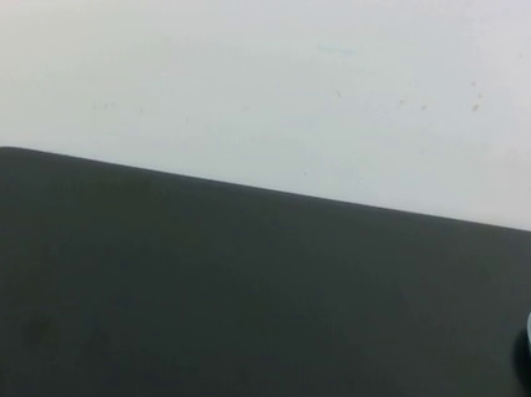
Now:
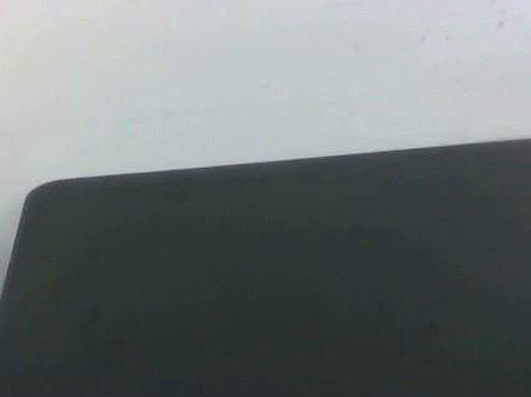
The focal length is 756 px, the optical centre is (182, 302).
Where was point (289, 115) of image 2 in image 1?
[259, 142]
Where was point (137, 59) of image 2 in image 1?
[124, 48]
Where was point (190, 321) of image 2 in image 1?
[119, 320]
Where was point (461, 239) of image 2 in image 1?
[395, 302]
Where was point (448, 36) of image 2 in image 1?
[424, 107]
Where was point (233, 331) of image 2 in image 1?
[161, 340]
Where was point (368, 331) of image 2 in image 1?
[291, 369]
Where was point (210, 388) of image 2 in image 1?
[126, 391]
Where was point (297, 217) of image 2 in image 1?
[245, 243]
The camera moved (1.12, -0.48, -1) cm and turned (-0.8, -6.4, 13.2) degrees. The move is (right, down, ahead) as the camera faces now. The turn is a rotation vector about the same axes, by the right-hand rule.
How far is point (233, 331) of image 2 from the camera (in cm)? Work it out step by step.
Same point in image 1: (161, 340)
Lens distortion: small
Corrected for the turn = (161, 340) rotated by (0.8, 6.4, -13.2) degrees = (253, 324)
Parallax in x = 253 − 233 = 20 px
Pixels from centre = 253 − 182 = 71 px
Depth = (focal length × move right − pixels from centre × move ahead) ÷ parallax = (756 × 1.12 − 71 × (-1)) ÷ 20 = (846.72 − (-71)) ÷ 20 = 917.72 ÷ 20 = 45.9 cm
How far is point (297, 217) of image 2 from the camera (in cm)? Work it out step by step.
Same point in image 1: (245, 243)
Lens distortion: small
Corrected for the turn = (245, 243) rotated by (0.8, 6.4, -13.2) degrees = (314, 209)
Parallax in x = 314 − 297 = 17 px
Pixels from centre = 314 − 182 = 132 px
Depth = (focal length × move right − pixels from centre × move ahead) ÷ parallax = (756 × 1.12 − 132 × (-1)) ÷ 17 = (846.72 − (-132)) ÷ 17 = 978.72 ÷ 17 = 57.6 cm
